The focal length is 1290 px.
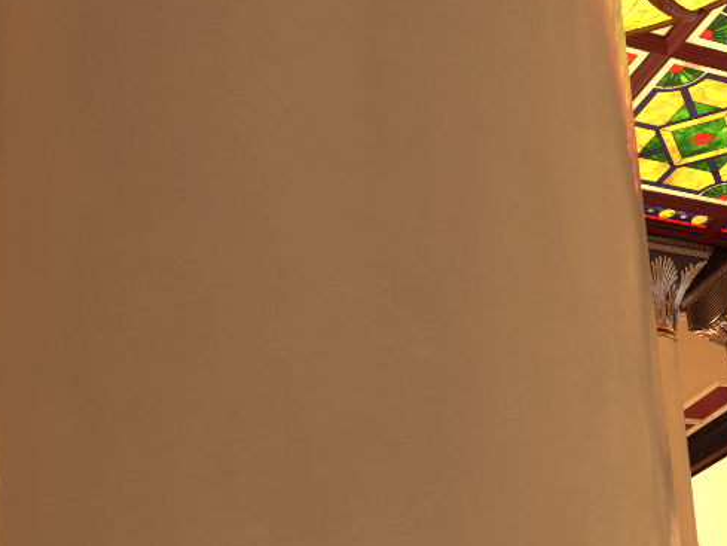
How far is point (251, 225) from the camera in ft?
1.64

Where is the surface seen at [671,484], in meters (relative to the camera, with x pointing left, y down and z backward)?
(-0.14, 0.09, -0.58)

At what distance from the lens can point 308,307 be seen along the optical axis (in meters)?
0.48

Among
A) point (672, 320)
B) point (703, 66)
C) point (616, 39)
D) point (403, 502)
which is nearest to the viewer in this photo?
point (403, 502)

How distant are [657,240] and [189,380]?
767 centimetres

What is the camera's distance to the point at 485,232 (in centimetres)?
52

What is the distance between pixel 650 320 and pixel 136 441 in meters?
0.26

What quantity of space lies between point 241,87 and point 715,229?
8164 millimetres

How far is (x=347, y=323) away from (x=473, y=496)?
0.08 meters

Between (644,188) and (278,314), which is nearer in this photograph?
(278,314)

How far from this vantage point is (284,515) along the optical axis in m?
0.45

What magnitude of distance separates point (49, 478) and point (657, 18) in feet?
19.7

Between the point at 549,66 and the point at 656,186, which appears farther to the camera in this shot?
the point at 656,186

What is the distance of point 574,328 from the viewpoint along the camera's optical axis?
20.7 inches

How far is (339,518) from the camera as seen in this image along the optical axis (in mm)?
448

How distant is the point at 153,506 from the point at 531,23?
0.27 meters

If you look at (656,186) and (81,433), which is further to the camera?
(656,186)

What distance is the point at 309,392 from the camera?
0.47m

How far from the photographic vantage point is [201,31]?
54 cm

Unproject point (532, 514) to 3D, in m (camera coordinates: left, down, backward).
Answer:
(-0.06, 0.09, -0.47)

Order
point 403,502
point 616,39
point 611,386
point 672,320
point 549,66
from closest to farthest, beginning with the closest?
point 403,502 → point 611,386 → point 549,66 → point 616,39 → point 672,320

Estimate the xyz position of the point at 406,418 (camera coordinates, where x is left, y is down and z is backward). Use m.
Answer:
(-0.02, 0.05, -0.47)

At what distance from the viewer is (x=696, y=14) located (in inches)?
251
